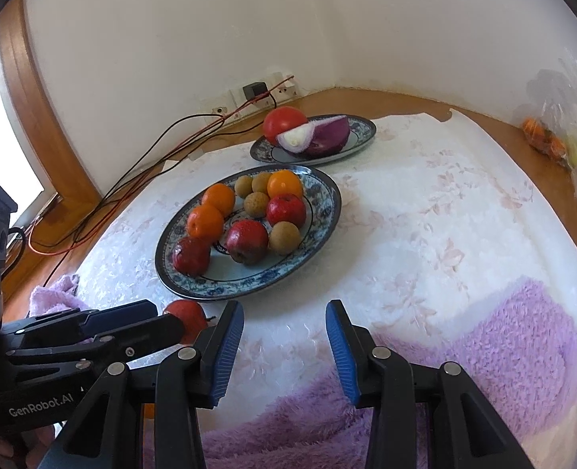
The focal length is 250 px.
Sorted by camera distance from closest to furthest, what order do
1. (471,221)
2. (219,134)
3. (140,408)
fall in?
1. (140,408)
2. (471,221)
3. (219,134)

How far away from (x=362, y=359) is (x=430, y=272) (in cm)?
9.9

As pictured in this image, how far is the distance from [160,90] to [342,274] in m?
0.587

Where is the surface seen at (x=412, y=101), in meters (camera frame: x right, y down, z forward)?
(0.273, -0.298, 0.434)

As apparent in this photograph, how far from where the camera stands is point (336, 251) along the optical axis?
0.178 m

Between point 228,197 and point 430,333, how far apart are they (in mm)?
200

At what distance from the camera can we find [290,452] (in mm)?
72

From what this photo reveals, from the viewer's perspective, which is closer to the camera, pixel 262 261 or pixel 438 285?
pixel 438 285

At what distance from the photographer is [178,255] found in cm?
17.4

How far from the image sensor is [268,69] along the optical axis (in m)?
0.558

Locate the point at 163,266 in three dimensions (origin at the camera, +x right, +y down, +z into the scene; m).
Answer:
(-0.109, 0.027, 0.193)

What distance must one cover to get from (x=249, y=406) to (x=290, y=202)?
0.143m

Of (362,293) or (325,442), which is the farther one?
(362,293)

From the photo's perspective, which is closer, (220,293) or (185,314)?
(185,314)

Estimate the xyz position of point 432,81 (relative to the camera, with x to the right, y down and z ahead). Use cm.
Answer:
(31.9, -34.4, 39.6)

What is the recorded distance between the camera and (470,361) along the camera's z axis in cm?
7.3

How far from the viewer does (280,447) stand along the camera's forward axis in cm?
7.5

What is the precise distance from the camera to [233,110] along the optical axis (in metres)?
0.574

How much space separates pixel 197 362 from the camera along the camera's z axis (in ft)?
0.232

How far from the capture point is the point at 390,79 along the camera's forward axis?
0.491 meters

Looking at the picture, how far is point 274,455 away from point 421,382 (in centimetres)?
6.6

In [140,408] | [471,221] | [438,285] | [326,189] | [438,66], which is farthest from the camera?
[438,66]

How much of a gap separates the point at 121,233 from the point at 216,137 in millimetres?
328
